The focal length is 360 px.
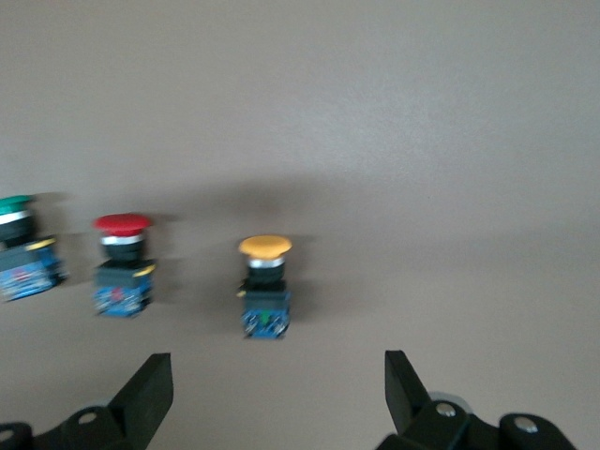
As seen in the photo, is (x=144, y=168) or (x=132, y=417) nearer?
(x=132, y=417)

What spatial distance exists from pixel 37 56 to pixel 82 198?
0.368 ft

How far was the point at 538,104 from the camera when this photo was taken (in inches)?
11.17

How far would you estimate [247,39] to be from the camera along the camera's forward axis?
276mm

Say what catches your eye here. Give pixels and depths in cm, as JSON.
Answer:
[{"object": "yellow button", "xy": [264, 281], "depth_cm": 28.4}]

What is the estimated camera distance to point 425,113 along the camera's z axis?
0.286 metres

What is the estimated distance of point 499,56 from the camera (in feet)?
0.912

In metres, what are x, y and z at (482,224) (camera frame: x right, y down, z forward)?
(0.150, -0.002, 0.301)

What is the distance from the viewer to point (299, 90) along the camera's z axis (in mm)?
283

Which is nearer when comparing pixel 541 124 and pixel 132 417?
pixel 132 417

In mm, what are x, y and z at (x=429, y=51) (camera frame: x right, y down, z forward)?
(98, -135, 278)

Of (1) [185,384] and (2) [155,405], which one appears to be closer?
(2) [155,405]

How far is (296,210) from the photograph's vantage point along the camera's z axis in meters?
0.300

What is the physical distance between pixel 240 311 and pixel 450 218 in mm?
195

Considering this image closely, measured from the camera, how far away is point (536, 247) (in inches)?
11.94

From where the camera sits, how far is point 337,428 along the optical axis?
333 millimetres

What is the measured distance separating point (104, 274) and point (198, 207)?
3.50 inches

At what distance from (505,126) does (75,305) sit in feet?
1.281
